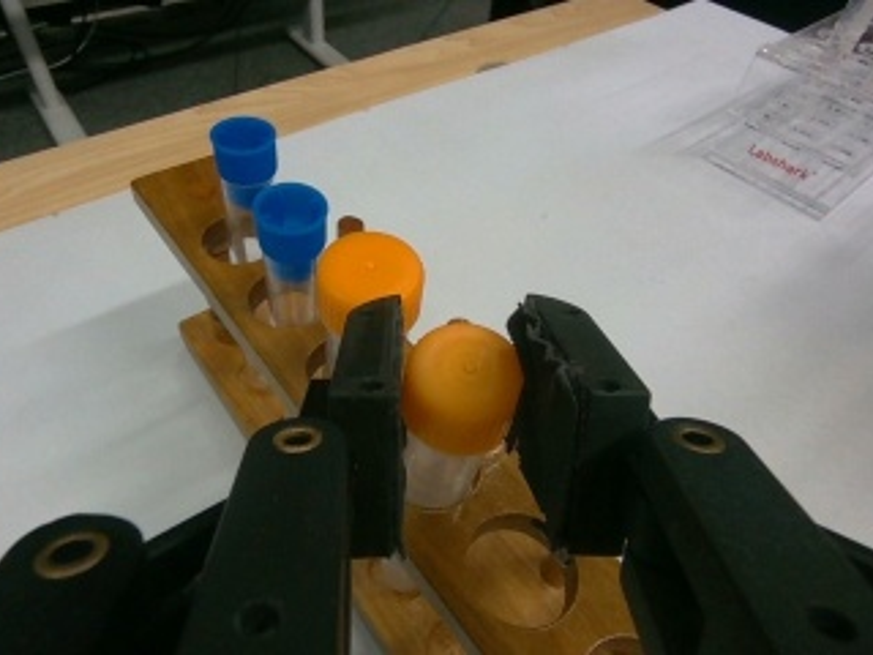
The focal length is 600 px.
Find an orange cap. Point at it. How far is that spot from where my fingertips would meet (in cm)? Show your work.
Where the fingertips would meet: at (456, 368), depth ≈ 11.4 cm
Orange cap: at (465, 375), depth ≈ 8.5 cm
Forward = object depth - fingertip depth = 8.5 - 11.4 = -2.9 cm
Right of the fingertips ≈ -0.1 cm
Down from the fingertips ≈ -0.1 cm
Total distance = √(forward² + right² + down²) = √((-2.9)² + (-0.1)² + (-0.1)²) = 2.9 cm
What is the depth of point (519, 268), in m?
0.302
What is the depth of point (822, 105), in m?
0.333
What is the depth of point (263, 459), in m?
0.066
